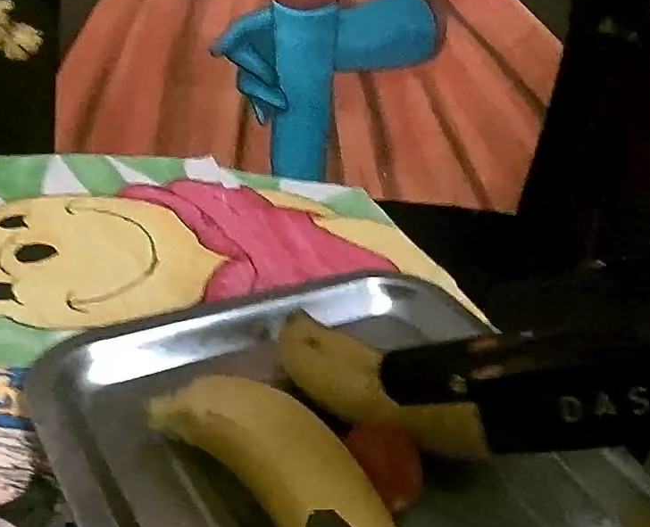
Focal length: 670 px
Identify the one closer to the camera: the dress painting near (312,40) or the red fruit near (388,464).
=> The red fruit
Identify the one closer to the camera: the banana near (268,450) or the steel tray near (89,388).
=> The banana
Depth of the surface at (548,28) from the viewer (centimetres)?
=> About 75.2 centimetres
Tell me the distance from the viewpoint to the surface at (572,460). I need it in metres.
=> About 0.247 metres
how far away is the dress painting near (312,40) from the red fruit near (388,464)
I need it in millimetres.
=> About 555 millimetres
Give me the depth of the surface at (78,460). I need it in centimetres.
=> About 19.3 centimetres
